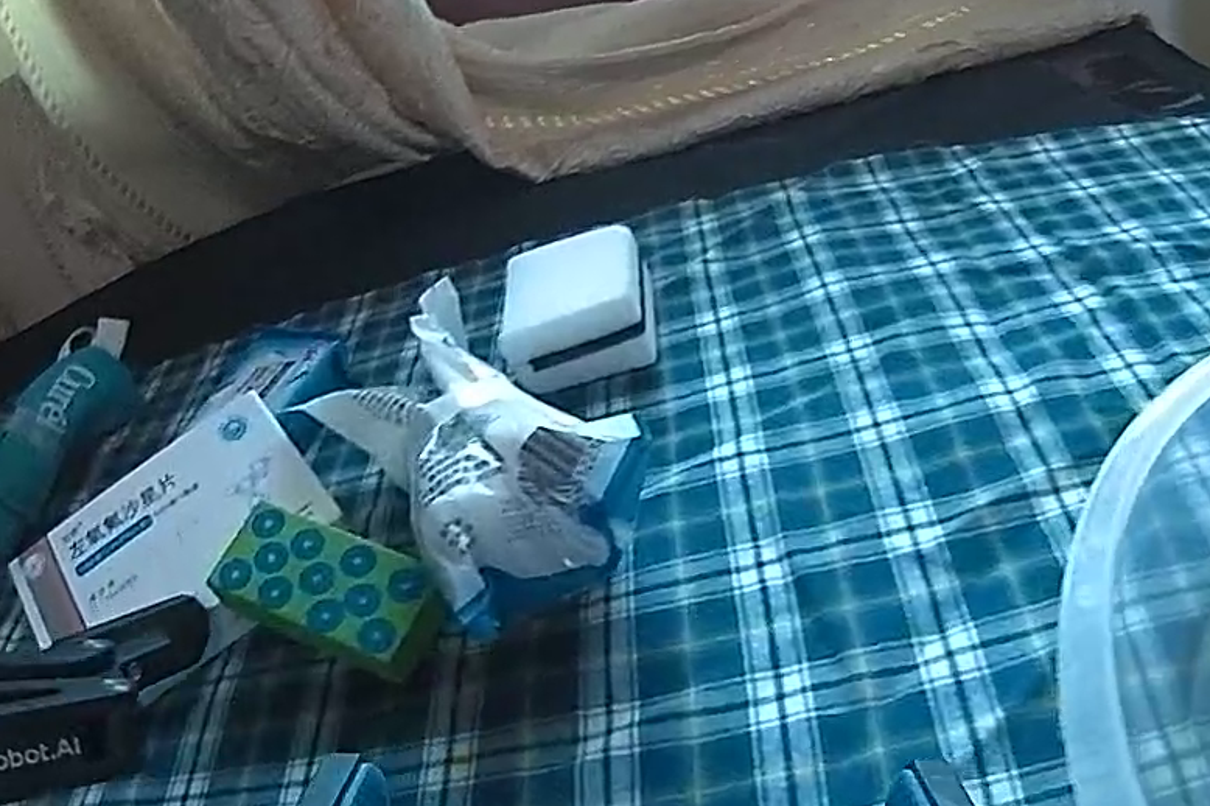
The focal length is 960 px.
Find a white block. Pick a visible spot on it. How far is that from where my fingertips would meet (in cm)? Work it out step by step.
Where the fingertips would meet: at (638, 784), depth ≈ 12.9 cm
White block: at (580, 304), depth ≈ 29.4 cm
Forward = object depth − fingertip depth = 29.4 − 12.9 = 16.5 cm
Right of the fingertips ≈ -1.7 cm
Down from the fingertips ≈ -10.4 cm
Straight-line distance = √(forward² + right² + down²) = √(16.5² + (-1.7)² + (-10.4)²) = 19.6 cm
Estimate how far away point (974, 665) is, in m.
0.196
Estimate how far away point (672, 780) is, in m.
0.197
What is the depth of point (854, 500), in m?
0.240
